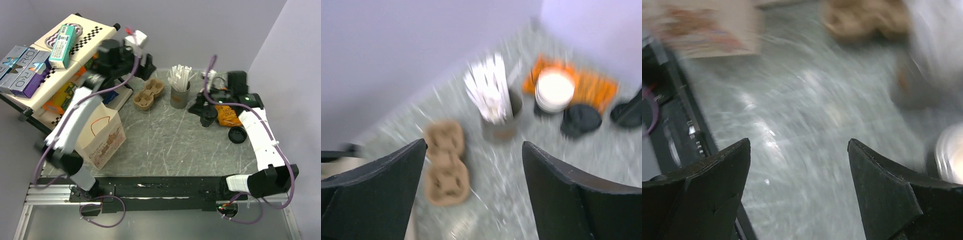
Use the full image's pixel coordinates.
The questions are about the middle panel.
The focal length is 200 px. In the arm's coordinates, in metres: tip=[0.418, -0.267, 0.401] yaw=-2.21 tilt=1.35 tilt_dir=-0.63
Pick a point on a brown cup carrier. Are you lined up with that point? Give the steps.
Brown cup carrier: at (446, 168)
Spot straight below the gripper: (483, 197)
Error right in the image ~ -0.093 m
Error up in the image ~ 0.064 m
Image right, in the arm's axes = (cos(yaw), sin(yaw)) = (cos(-2.21), sin(-2.21)) = (-0.597, -0.803)
Image up, in the arm's axes = (-sin(yaw), cos(yaw)) = (0.803, -0.597)
Move = error right * image right + error up * image up = -0.093 * (-0.597, -0.803) + 0.064 * (0.803, -0.597) = (0.107, 0.036) m
Goal = tip + move = (0.418, -0.267) + (0.107, 0.036) = (0.525, -0.231) m
Length of the move = sqrt(0.107**2 + 0.036**2) = 0.113 m
Lined up (within 0.02 m)? 0.113 >= 0.02, so no
